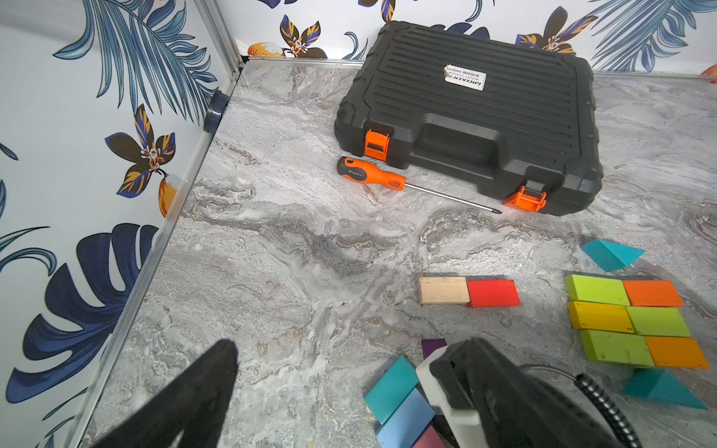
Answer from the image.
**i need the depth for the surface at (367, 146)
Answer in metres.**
About 0.387 m.

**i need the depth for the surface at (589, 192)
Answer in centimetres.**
About 31.6 cm.

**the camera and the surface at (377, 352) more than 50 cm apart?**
No.

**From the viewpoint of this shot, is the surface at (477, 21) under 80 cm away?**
Yes.

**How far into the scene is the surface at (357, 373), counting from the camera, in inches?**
About 11.9 in.

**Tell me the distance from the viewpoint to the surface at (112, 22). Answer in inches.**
About 11.7 in.

